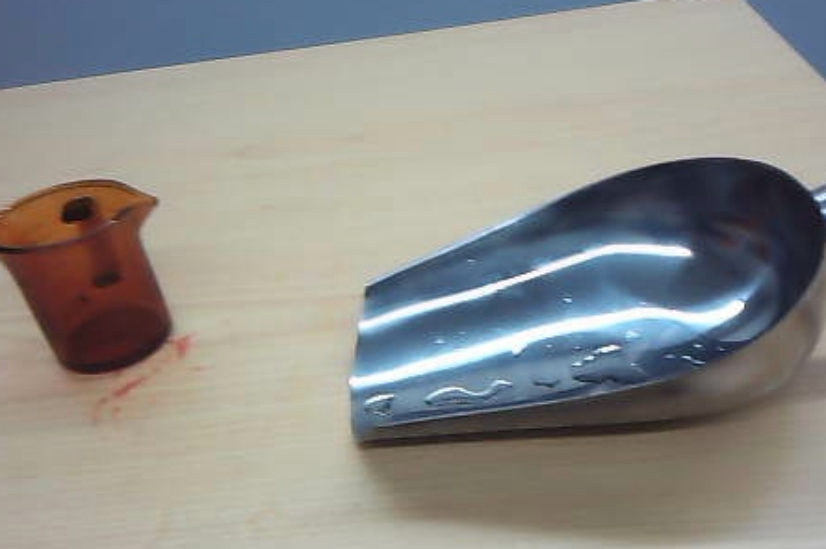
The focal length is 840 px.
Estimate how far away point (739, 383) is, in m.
0.257
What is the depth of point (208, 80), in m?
0.641
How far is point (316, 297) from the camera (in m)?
0.379
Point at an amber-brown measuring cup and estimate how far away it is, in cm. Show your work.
Pixel: (108, 318)
Edges: (38, 192), (158, 345)
Apparent span = √((158 − 38)² + (345 − 192)²) = 194 px
Actual span ≈ 7.9 cm
Distance from the camera = focal length × actual span / apparent span = 840 × 7.9 / 194 = 34.2 cm
